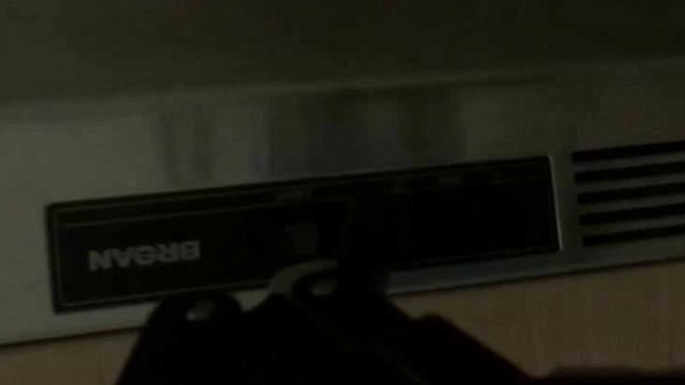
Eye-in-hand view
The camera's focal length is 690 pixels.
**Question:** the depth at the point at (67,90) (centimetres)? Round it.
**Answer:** 20 cm

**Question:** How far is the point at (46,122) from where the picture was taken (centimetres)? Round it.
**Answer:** 20 cm

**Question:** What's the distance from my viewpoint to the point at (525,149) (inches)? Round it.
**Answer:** 8 in

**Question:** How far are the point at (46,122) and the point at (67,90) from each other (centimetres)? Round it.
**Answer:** 1 cm

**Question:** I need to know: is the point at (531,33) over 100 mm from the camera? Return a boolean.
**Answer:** True

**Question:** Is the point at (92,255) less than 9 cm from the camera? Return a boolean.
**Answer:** False

